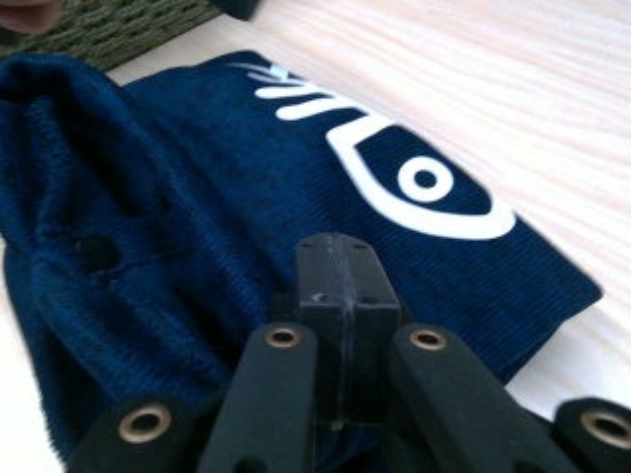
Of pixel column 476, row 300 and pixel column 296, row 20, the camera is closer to pixel column 476, row 300.
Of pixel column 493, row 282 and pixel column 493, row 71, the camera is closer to pixel column 493, row 282.
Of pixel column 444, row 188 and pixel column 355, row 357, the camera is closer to pixel column 355, row 357.
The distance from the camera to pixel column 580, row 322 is 178 millimeters.
